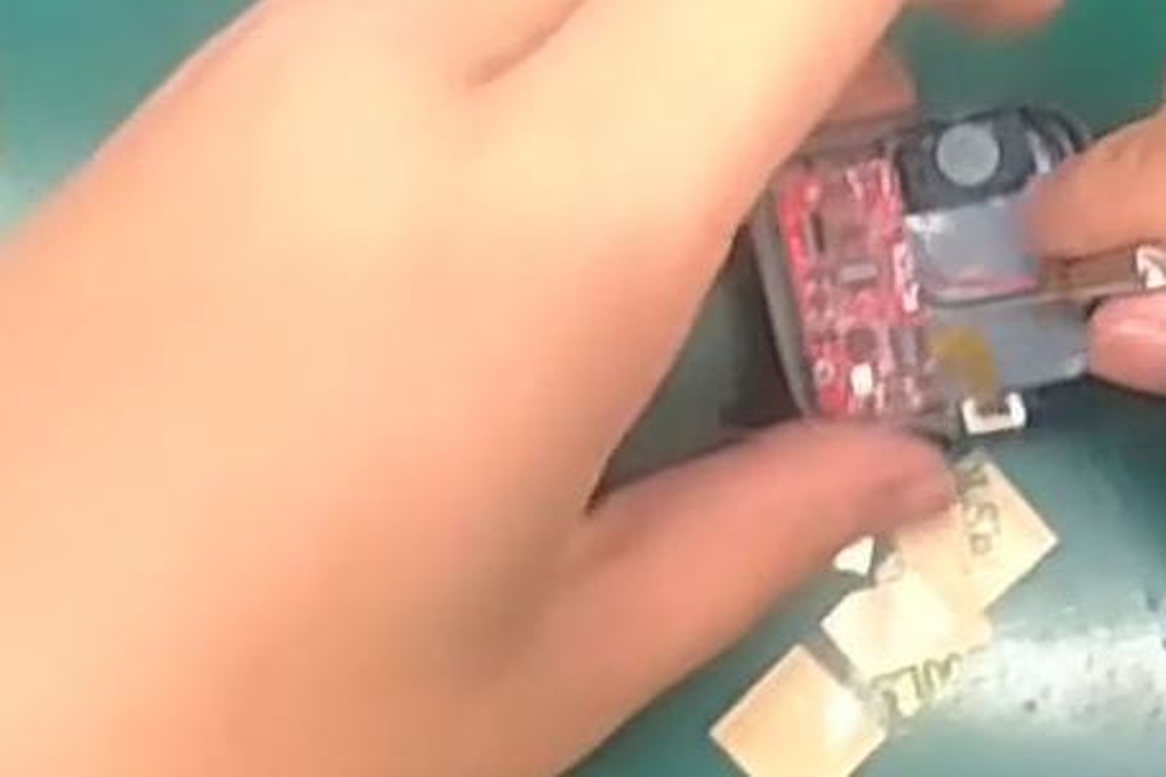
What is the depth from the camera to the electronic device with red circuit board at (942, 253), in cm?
22.2
